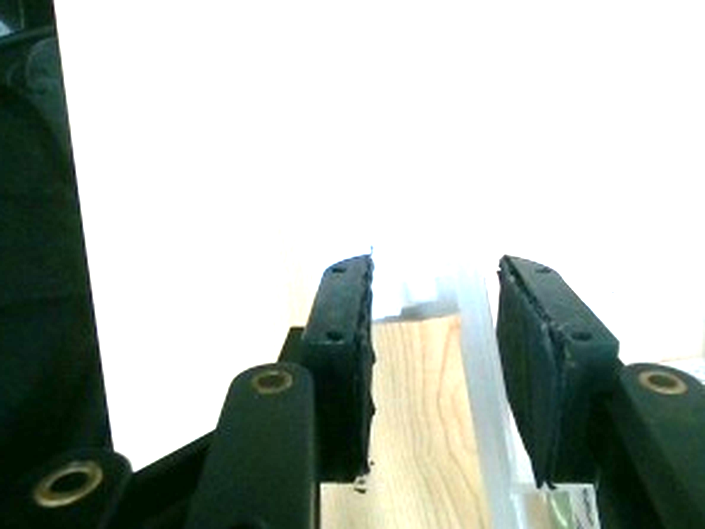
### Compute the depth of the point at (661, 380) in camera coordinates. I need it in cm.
6.7 cm.

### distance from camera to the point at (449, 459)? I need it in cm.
17.4 cm.

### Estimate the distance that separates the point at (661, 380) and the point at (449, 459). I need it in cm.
11.9 cm.

